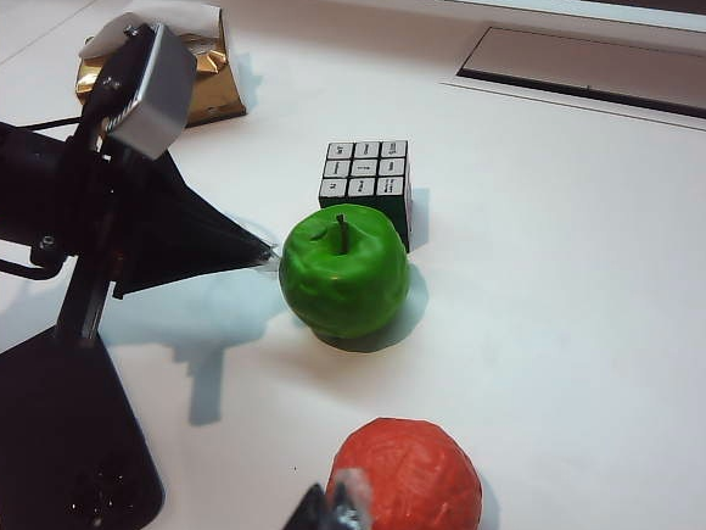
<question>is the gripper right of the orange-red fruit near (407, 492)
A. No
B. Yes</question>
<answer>A</answer>
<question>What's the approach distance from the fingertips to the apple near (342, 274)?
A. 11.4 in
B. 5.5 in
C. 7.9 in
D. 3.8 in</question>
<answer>C</answer>
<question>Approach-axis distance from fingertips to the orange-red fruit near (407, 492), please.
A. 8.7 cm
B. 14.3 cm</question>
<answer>A</answer>
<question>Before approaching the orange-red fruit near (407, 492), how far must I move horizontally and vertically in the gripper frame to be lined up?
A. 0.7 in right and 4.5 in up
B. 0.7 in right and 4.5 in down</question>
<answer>B</answer>
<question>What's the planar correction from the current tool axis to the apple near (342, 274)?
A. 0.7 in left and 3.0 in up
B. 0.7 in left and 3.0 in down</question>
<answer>B</answer>
